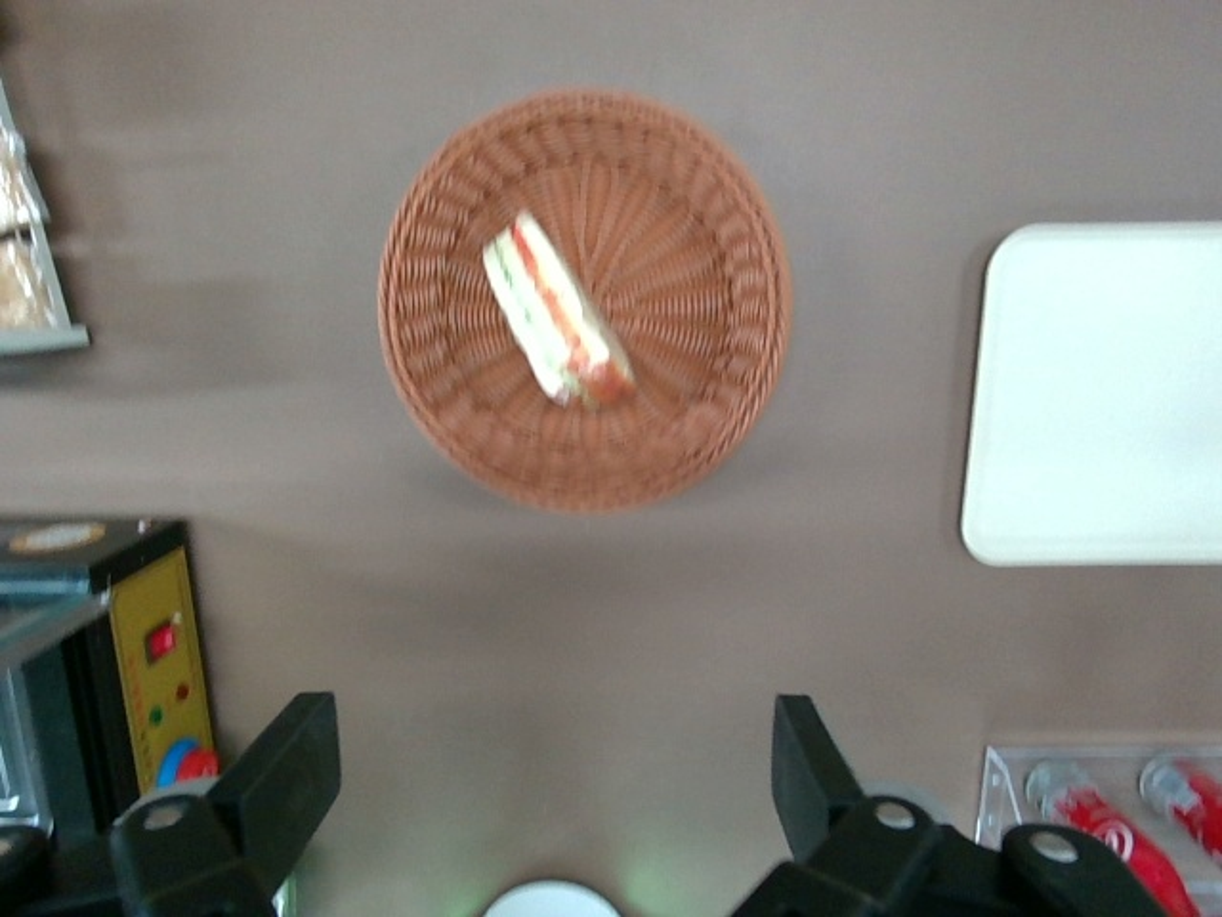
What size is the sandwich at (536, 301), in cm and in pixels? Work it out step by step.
Real span ≈ 14.5 cm
Endpoints: (494, 237), (604, 402)
Span in the image = √((604 - 494)² + (402 - 237)²) = 198 px
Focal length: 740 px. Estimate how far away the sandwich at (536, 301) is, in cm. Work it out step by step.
Distance from the camera = focal length · real span / span in the image = 740 · 14.5 / 198 = 54.2 cm
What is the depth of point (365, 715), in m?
0.65
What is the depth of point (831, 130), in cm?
54.7
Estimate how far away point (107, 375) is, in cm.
59.4
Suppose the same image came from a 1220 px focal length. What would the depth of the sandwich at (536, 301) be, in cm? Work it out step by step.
Distance from the camera = focal length · real span / span in the image = 1220 · 14.5 / 198 = 89.3 cm
